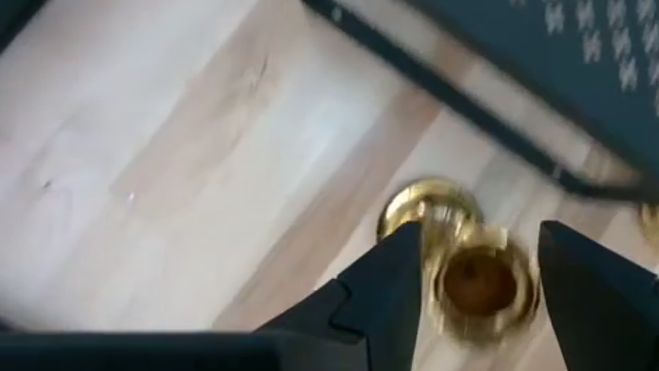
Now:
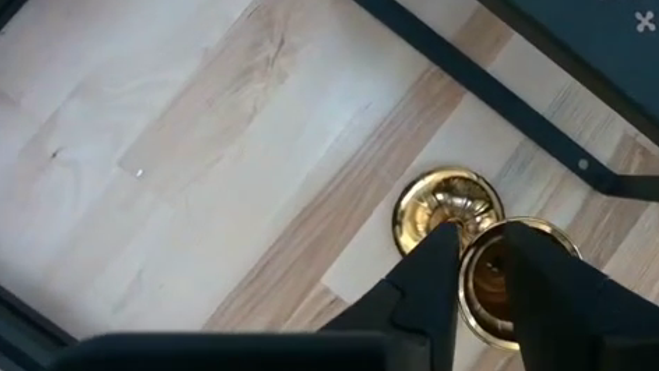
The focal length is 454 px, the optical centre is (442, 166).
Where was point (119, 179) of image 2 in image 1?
[110, 205]
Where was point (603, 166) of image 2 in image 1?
[576, 173]
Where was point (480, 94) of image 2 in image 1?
[456, 109]
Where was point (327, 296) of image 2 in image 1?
hidden
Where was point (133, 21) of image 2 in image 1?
[119, 53]
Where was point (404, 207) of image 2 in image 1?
[388, 218]
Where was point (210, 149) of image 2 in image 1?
[198, 173]
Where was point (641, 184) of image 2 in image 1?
[610, 189]
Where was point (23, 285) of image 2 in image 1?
[18, 313]
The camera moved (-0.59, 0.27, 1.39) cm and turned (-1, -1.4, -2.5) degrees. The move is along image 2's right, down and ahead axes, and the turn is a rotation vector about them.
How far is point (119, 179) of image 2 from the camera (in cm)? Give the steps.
In image 1: (110, 205)
Lens distortion: small
Corrected for the turn = (110, 205) rotated by (1, 1.4, 2.5) degrees = (126, 182)
Parallax in x = 126 - 119 = 7 px, too small to triangulate
Estimated depth ≈ 25.6 cm
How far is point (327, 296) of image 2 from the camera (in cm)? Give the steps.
In image 1: hidden, so can't triangulate
Estimated depth ≈ 26.5 cm
